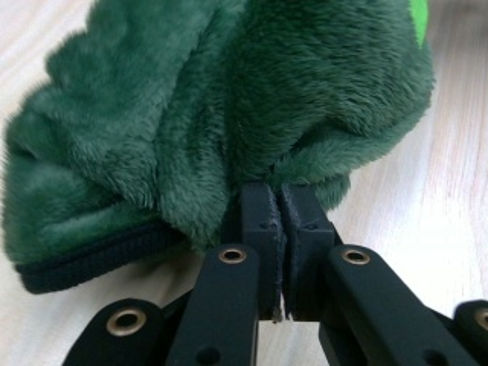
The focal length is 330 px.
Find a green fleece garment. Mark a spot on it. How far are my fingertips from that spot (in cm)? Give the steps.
Where the fingertips would meet: pixel (272, 205), depth ≈ 11.4 cm
Green fleece garment: pixel (206, 95), depth ≈ 9.9 cm
Ahead = object depth - fingertip depth = 9.9 - 11.4 = -1.5 cm
Right of the fingertips ≈ -2.1 cm
Down from the fingertips ≈ -3.4 cm
Straight-line distance = √(ahead² + right² + down²) = √((-1.5)² + (-2.1)² + (-3.4)²) = 4.3 cm
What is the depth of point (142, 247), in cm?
9.6
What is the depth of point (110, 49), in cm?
9.9
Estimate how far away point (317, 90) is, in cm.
8.4
